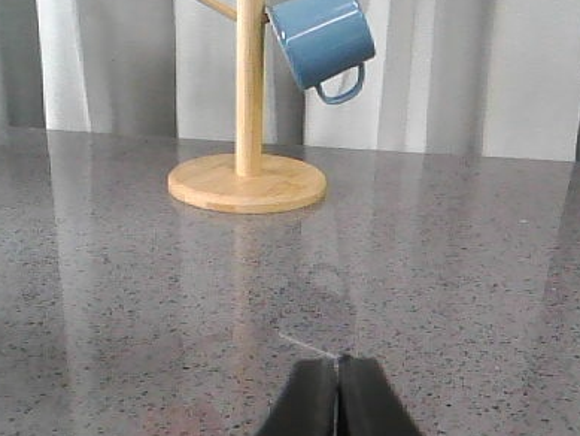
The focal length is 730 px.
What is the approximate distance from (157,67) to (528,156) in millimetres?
394

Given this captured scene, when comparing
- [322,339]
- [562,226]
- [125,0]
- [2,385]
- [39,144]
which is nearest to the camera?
[2,385]

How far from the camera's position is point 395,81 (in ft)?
2.377

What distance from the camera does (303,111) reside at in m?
0.766

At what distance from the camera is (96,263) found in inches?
18.30

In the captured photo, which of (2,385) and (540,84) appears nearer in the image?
(2,385)

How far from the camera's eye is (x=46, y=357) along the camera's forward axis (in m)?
0.359

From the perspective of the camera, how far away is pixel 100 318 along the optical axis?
39.9 centimetres

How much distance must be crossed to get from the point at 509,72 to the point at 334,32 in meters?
0.239

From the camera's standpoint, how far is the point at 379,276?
0.462m

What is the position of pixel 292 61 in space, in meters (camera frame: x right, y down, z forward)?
(0.003, -0.118, 0.562)

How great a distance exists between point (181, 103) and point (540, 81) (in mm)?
367

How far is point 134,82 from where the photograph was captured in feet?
2.595

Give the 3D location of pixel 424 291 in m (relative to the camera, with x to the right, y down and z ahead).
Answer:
(0.082, 0.045, 0.444)

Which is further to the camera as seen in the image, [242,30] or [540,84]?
[540,84]

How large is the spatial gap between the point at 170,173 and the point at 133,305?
211 millimetres

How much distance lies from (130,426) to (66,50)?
0.544 meters

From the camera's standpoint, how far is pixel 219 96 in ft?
2.532

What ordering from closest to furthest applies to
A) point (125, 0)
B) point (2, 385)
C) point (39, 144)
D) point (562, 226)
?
point (2, 385), point (562, 226), point (39, 144), point (125, 0)

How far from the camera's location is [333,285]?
0.448 metres

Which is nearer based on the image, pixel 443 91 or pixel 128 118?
pixel 443 91

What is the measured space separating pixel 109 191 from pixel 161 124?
0.223 metres

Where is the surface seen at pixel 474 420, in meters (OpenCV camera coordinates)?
(0.082, 0.090, 0.321)
